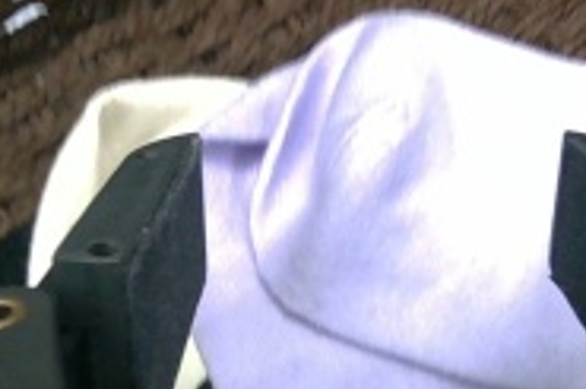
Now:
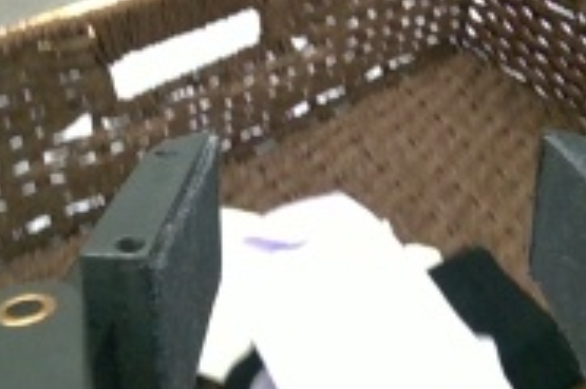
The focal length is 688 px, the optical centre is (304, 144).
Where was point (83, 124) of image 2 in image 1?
out of view
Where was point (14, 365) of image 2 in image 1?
on the gripper
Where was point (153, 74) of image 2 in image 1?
out of view
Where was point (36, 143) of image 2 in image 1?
out of view
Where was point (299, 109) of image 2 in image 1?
out of view
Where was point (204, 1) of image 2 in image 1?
out of view
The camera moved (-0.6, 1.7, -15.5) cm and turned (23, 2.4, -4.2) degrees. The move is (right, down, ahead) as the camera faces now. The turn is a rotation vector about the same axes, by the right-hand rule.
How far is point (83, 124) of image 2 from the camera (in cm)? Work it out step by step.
In image 1: out of view, so can't triangulate
Depth ≈ 30.3 cm
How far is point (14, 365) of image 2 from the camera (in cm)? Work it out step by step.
In image 1: it moves with the camera, so can't triangulate
Depth ≈ 5.8 cm
